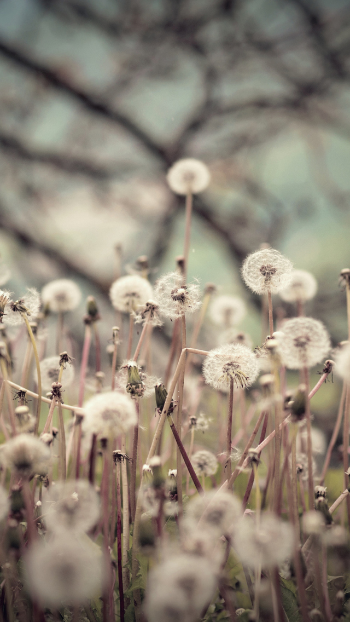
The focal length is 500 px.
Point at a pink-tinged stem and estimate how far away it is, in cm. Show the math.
Position in the image: (133, 465)
Endpoints: (131, 521), (137, 399)
Size in pixels = sqrt((137 - 131)^2 + (521 - 399)^2) = 122 px
Real size ≈ 9.8 cm
Depth = focal length * real size / size in pixels = 500 * 9.8 / 122 = 40.2 cm
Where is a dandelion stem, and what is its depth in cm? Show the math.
Position in the image: (37, 370)
Endpoints: (25, 314), (37, 432)
Size in pixels = sqrt((37 - 25)^2 + (432 - 314)^2) = 119 px
Real size ≈ 9.8 cm
Depth = focal length * real size / size in pixels = 500 * 9.8 / 119 = 41.2 cm
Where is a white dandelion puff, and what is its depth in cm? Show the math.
Position in the image: (64, 571)
Endpoints: (26, 572), (103, 570)
Size in pixels = sqrt((103 - 26)^2 + (572 - 570)^2) = 77 px
Real size ≈ 4.0 cm
Depth = focal length * real size / size in pixels = 500 * 4.0 / 77 = 26.0 cm
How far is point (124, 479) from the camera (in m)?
0.400
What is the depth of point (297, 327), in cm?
37.3
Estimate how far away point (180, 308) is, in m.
0.420
